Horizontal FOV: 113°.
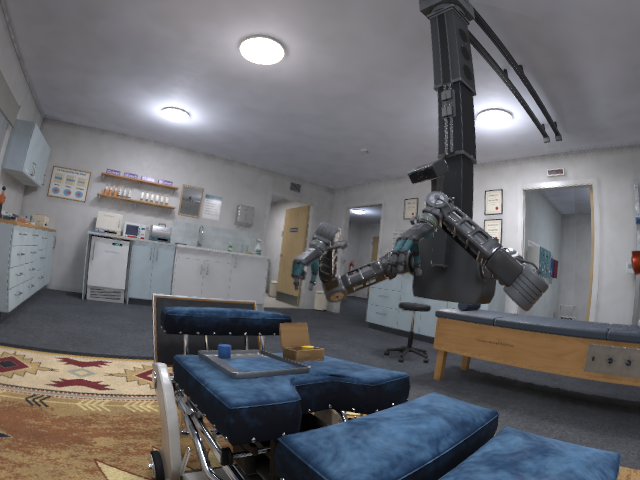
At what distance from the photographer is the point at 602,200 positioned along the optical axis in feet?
8.813

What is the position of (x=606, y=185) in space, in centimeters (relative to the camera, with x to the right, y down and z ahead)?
(325.0, -61.8, 264.9)

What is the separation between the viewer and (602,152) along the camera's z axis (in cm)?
268.8

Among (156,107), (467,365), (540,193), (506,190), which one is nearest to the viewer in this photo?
(467,365)

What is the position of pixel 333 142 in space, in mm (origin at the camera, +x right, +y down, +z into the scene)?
(178, -1284, 4158)

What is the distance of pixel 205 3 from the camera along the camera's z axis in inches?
67.15

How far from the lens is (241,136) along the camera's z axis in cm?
421.9

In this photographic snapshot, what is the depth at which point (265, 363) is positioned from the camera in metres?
0.888

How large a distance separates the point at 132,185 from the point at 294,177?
2959mm

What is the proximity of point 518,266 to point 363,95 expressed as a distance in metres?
2.589

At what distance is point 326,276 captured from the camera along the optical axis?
52.01 inches

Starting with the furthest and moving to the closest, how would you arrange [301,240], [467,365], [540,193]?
[301,240], [540,193], [467,365]

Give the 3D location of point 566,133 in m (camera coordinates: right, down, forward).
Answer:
(2.645, -1.143, 2.664)

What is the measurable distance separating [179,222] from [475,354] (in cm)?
444.8

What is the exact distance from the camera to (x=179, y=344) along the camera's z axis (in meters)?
1.311

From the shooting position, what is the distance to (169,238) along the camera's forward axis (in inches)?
173.63

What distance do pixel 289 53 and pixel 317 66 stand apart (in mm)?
277

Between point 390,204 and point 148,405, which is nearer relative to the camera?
point 148,405

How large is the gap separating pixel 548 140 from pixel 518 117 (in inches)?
16.16

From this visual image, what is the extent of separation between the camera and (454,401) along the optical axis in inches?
24.13

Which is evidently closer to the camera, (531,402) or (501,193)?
(531,402)

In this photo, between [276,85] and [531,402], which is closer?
[531,402]

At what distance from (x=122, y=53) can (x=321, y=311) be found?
524.6cm
